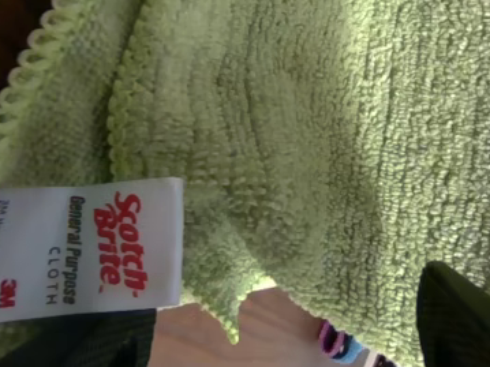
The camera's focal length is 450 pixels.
Question: In gripper-forward terms, how far away is the cloth at <351, 120> from the tips?
Answer: 2.6 centimeters

Question: Determine the lateral and vertical displacement of the end effector required to align it with the cloth at <351, 120> in the tool frame.
Answer: right 1.9 centimeters; up 2.7 centimeters

